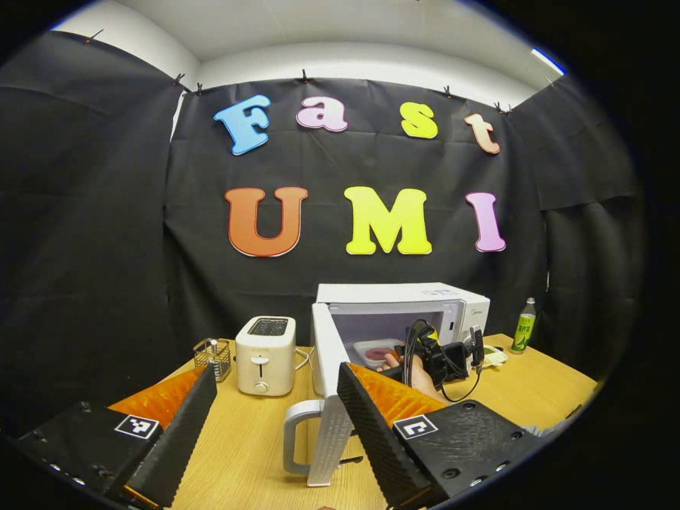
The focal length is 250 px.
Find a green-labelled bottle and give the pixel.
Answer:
(523, 335)

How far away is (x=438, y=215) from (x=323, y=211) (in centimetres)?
47.1

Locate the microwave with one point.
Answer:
(403, 320)

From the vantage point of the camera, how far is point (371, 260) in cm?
91.6

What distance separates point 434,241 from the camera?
0.938 m

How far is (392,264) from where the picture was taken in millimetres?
920

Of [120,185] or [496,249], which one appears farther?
[496,249]

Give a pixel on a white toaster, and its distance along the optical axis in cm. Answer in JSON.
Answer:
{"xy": [264, 355], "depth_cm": 42.1}

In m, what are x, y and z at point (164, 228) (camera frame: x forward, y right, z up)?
(0.805, -0.700, 0.134)

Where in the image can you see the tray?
[374,352]

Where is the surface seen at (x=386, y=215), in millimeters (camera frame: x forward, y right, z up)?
(939, 185, 171)

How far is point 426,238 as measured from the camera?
36.95 inches

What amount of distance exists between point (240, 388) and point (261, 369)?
9.1 centimetres

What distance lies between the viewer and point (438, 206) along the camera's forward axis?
0.955 metres

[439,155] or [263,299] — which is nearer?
[263,299]

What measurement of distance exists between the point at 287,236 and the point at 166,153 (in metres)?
0.674

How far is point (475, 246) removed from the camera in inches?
36.99

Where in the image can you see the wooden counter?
[250,459]

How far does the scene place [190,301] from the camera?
81.9 centimetres

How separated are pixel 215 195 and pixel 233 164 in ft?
0.548

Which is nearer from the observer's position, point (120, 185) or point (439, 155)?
point (120, 185)

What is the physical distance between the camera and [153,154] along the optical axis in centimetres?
69.3

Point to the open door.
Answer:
[326, 397]
